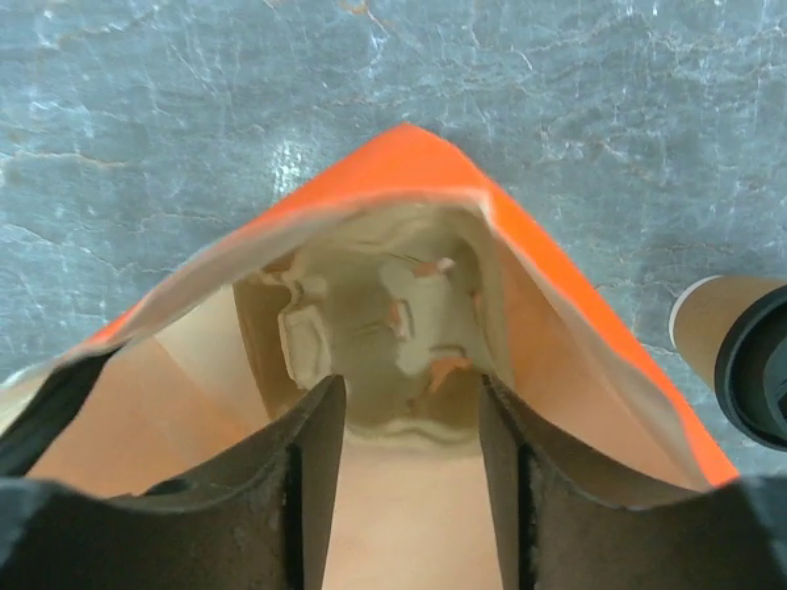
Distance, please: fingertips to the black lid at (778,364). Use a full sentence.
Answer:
The black lid at (778,364) sits 18.9 cm from the gripper's fingertips.
